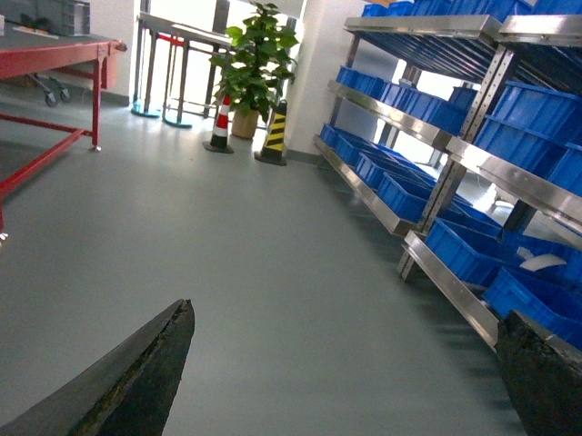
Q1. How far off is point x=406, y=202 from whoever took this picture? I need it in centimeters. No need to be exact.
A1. That's 221 cm.

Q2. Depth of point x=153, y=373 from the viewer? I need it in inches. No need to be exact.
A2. It's 3 in away.

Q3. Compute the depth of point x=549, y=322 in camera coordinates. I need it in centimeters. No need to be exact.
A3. Maybe 138 cm.

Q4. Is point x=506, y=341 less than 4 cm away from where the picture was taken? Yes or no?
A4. No

